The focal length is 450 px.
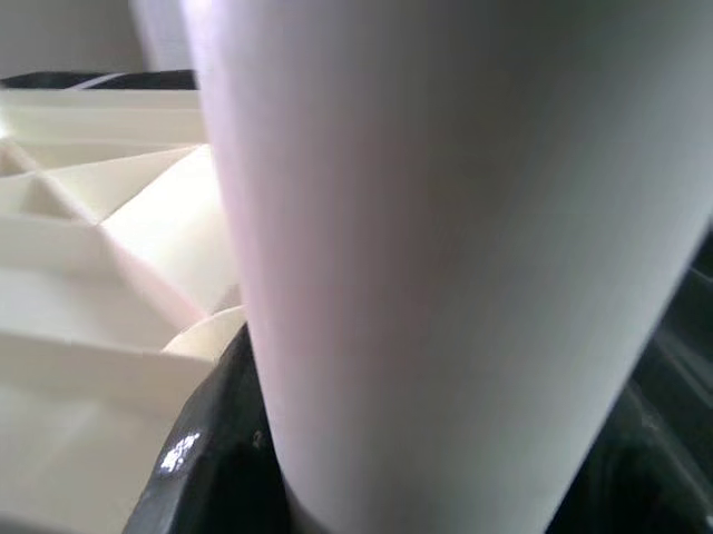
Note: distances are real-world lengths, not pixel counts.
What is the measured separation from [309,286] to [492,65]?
3.0 centimetres

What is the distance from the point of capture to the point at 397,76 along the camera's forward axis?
40mm

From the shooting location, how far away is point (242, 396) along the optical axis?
0.061 meters

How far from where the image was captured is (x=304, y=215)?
0.048 meters

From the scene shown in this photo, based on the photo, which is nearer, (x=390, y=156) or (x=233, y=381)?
(x=390, y=156)

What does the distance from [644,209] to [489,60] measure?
0.022 meters

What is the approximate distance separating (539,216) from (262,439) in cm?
4.5

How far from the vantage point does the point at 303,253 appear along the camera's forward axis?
0.166ft

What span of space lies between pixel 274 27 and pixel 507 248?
30mm

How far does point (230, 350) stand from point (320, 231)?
0.031 meters

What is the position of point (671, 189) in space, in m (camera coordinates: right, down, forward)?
(0.031, -0.007, 0.044)

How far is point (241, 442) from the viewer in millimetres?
58

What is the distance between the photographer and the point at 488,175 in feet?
0.135

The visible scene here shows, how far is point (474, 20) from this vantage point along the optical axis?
3.7 centimetres

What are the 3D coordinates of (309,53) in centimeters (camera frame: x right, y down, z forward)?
(-0.4, -1.9, 4.1)

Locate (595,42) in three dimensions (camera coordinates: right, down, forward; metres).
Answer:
(0.019, -0.018, 0.037)

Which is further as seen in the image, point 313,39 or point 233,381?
point 233,381

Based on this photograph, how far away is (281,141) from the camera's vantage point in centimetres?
4.6

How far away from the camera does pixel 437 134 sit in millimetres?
41
